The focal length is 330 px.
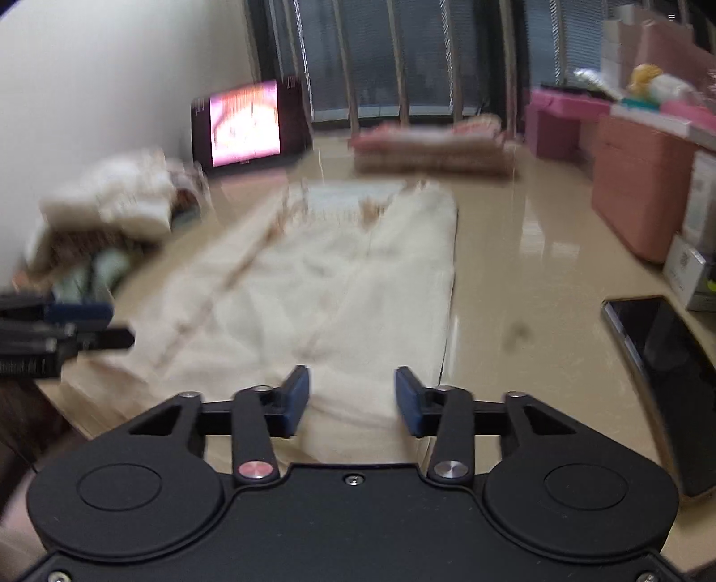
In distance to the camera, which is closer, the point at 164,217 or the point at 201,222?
the point at 164,217

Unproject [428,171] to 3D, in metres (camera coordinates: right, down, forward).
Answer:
(0.115, -0.189, 0.481)

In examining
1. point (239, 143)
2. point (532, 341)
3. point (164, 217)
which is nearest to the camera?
point (532, 341)

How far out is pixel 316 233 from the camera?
335mm

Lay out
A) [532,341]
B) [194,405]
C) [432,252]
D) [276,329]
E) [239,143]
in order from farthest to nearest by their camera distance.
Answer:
1. [239,143]
2. [432,252]
3. [276,329]
4. [532,341]
5. [194,405]

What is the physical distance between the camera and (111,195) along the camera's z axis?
303 millimetres

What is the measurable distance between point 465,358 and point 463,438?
12.8 cm

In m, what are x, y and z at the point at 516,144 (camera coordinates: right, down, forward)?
(0.364, -0.336, 0.630)

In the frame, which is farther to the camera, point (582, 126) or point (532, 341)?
point (582, 126)

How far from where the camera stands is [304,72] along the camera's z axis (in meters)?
0.726

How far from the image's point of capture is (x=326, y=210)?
384 mm

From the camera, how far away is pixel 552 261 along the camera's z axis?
0.256 meters

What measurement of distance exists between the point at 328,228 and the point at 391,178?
185 mm

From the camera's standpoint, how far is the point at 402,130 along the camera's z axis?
1.576 feet

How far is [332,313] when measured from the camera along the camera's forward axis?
234mm

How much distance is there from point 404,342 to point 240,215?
0.314 metres

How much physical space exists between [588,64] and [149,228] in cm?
92.2

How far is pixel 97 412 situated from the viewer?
17.1cm

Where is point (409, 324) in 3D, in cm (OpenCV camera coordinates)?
(3.6, 1.9, 21.2)

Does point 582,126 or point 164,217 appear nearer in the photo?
point 164,217

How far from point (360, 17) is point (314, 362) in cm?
82.5

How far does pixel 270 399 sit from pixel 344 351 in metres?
0.113

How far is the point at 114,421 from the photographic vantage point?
0.166m
